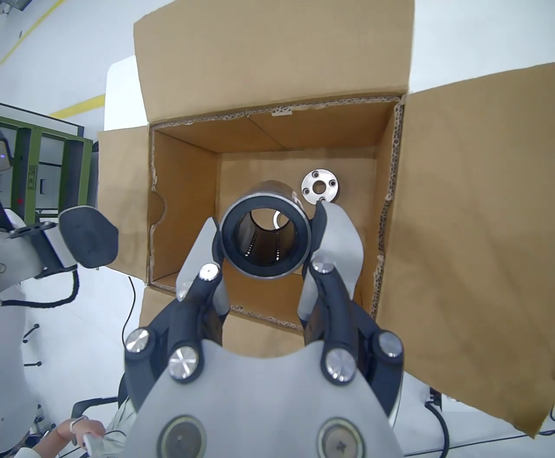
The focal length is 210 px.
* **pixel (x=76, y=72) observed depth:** 175 centimetres
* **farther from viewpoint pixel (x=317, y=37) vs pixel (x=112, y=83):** Pixel (x=112, y=83)
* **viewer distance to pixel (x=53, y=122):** 140 centimetres
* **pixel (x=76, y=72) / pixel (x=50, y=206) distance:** 134 centimetres
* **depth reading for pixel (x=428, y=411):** 79 centimetres
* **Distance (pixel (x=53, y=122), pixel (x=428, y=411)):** 282 centimetres
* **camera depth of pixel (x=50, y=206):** 144 centimetres
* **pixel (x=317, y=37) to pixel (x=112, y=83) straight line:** 64 centimetres
